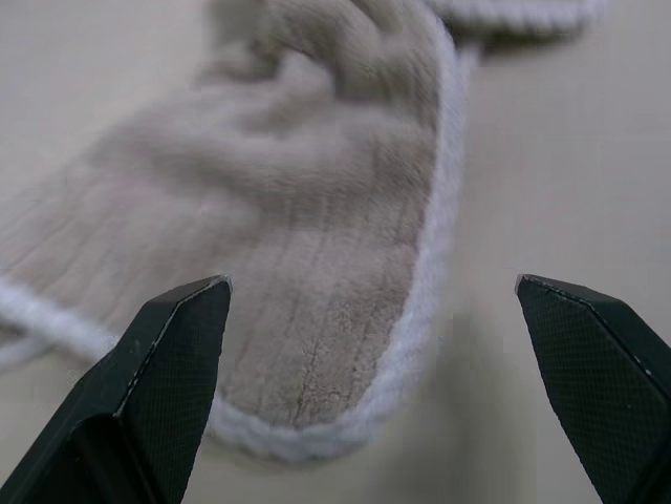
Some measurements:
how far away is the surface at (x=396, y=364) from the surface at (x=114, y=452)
~6.8 cm.

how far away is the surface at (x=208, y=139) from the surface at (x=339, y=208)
~5.3 cm.

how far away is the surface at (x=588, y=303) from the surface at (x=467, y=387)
~4.0 cm.

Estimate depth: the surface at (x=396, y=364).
~10.7 cm.

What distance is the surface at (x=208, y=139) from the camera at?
~13.8 cm.

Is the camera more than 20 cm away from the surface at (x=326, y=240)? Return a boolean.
False

